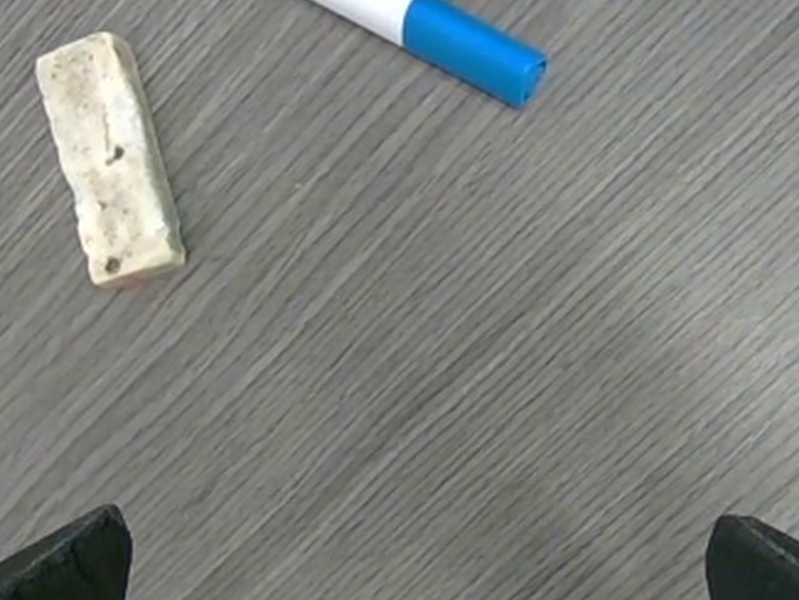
Tell me the width of the pale rough block at (129, 222) in the real world.
=> 2.2cm
Quick question, how long is the pale rough block at (129, 222)?
=> 5.5cm
What's the distance from my viewpoint to the pale rough block at (129, 222)?
=> 21.2cm
